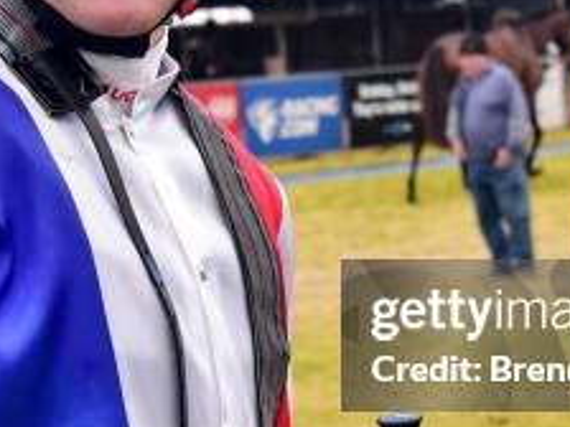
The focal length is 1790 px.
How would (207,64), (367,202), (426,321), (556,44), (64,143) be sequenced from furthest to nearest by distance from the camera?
1. (207,64)
2. (556,44)
3. (367,202)
4. (426,321)
5. (64,143)

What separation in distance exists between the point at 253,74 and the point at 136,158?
3041 centimetres

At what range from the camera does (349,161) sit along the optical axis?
23.5m

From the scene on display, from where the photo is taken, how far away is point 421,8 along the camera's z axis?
1287 inches

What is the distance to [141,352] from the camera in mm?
1511

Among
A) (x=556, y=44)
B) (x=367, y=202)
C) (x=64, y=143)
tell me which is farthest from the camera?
(x=556, y=44)

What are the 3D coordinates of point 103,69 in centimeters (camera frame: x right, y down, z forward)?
(-17, -13, 164)

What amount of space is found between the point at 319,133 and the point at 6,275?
23699mm

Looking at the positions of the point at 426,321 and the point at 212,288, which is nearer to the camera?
the point at 212,288

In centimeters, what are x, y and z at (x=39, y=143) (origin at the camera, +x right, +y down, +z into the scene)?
(-21, -6, 152)

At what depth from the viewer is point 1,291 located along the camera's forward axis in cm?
144

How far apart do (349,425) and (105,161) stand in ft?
21.3

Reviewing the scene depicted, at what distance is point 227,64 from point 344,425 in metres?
23.9

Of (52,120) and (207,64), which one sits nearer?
(52,120)

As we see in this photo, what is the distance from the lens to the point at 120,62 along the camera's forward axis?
1653mm

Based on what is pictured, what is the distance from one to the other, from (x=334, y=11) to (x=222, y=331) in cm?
3111

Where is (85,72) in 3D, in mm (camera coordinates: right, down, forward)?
(-181, -128, 1617)

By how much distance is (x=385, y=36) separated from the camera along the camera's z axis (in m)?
32.7

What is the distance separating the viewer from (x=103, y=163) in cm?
157

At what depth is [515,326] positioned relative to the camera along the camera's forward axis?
14.8 ft

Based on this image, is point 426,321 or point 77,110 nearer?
point 77,110

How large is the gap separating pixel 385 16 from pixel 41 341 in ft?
103

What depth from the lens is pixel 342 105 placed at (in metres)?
25.3
